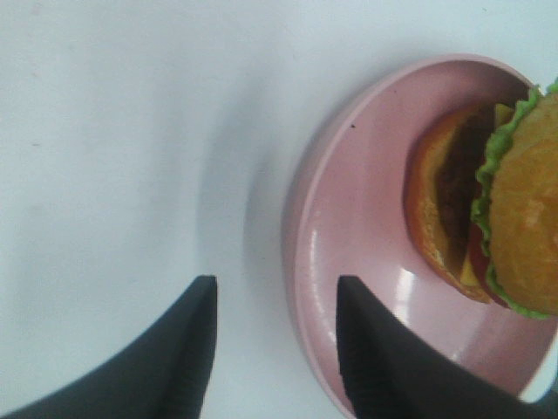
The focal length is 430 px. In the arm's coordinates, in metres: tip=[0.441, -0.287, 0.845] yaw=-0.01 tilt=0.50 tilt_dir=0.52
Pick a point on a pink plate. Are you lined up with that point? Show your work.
Pink plate: at (349, 218)
Spot straight below the gripper: (192, 240)
Gap right in the picture ≈ 0.082 m
Gap up in the picture ≈ 0.005 m
Picture right, in the arm's axes = (cos(yaw), sin(yaw)) = (cos(-0.01), sin(-0.01)) = (1.000, -0.010)
Picture up, in the arm's axes = (-sin(yaw), cos(yaw)) = (0.010, 1.000)
Move = gap right · picture right + gap up · picture up = 0.082 · (1.000, -0.010) + 0.005 · (0.010, 1.000) = (0.082, 0.004) m
Target = tip + move = (0.441, -0.287) + (0.082, 0.004) = (0.523, -0.283) m
Length of the move = √(0.082² + 0.004²) = 0.082 m
Lined up (within 0.02 m)? 0.082 ≥ 0.02, so no
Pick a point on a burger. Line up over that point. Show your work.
Burger: at (510, 205)
Spot straight below the gripper: (192, 240)
Gap right in the picture ≈ 0.113 m
Gap up in the picture ≈ 0.019 m
Picture right, in the arm's axes = (cos(yaw), sin(yaw)) = (cos(-0.01), sin(-0.01)) = (1.000, -0.010)
Picture up, in the arm's axes = (-sin(yaw), cos(yaw)) = (0.010, 1.000)
Move = gap right · picture right + gap up · picture up = 0.113 · (1.000, -0.010) + 0.019 · (0.010, 1.000) = (0.113, 0.018) m
Target = tip + move = (0.441, -0.287) + (0.113, 0.018) = (0.554, -0.269) m
Length of the move = √(0.113² + 0.018²) = 0.114 m
Lined up before the move (within 0.02 m)? 0.114 ≥ 0.02, so no
